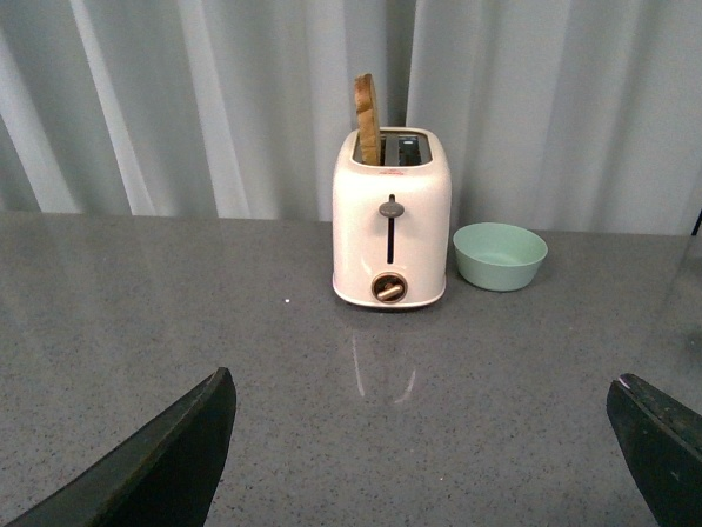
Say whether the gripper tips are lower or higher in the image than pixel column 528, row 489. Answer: higher
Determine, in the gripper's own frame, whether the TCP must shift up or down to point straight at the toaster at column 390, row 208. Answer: down
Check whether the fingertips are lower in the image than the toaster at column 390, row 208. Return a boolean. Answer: true
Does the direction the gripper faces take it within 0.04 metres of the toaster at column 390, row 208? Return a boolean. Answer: false
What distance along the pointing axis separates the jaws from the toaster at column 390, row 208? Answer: 0.35 metres
